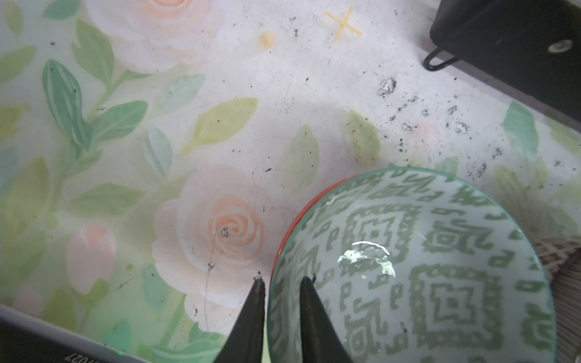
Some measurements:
the grey-green patterned bowl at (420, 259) left/right from fingers - right by 8.2 centimetres
the grey-green patterned bowl along-axis offset from the fingertips - 2.4 centimetres
